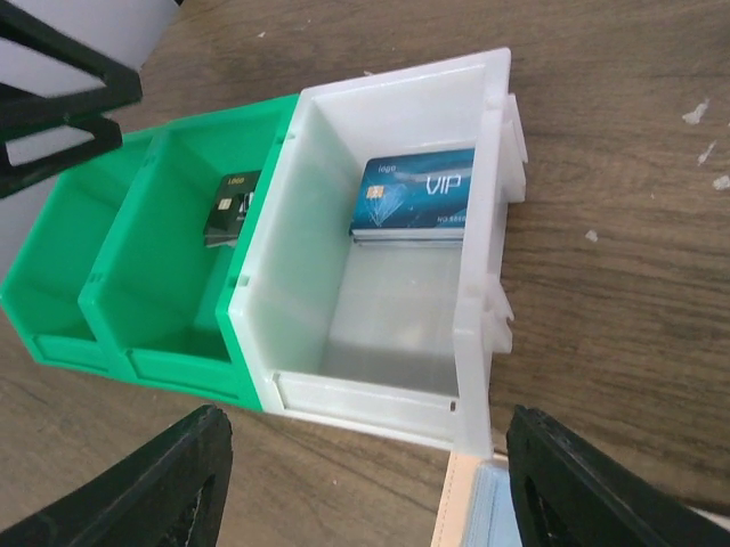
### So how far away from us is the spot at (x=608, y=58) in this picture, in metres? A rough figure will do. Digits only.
0.27

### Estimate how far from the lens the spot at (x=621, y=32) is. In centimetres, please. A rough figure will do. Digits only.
28

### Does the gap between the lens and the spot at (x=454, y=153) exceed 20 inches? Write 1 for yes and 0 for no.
0

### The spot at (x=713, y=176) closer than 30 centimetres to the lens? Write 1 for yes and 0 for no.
1

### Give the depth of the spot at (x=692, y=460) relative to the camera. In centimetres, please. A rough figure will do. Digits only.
18

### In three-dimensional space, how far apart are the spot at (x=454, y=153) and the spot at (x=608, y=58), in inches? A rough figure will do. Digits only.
5

